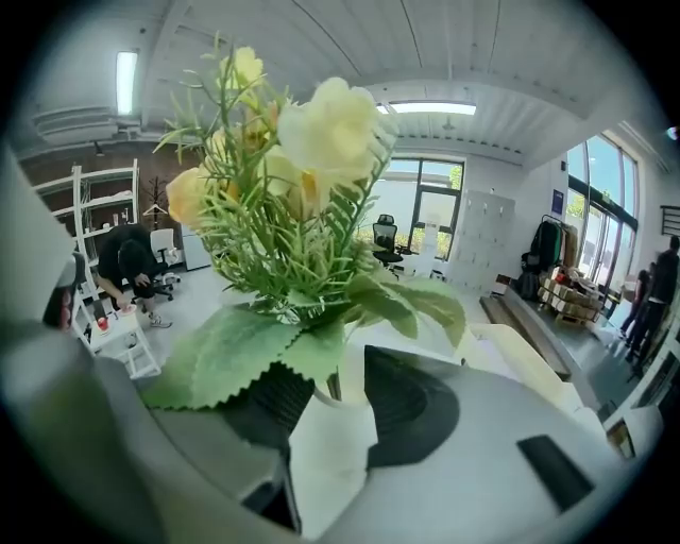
So is point <458, 190> further from the camera than 6.7 m, would you say? no
Depth reading at point <444, 159>, in metres? 2.67 m
Point <487, 253> or point <460, 167>: which one is nearer the camera? point <487, 253>
Distance between point <458, 190> and point <470, 175> please
In metres, please. 0.40 m
need distance point <487, 253> to point <482, 330>
In metres, please. 3.00 m
Is point <470, 175> more than 2 m from where the picture was taken? yes
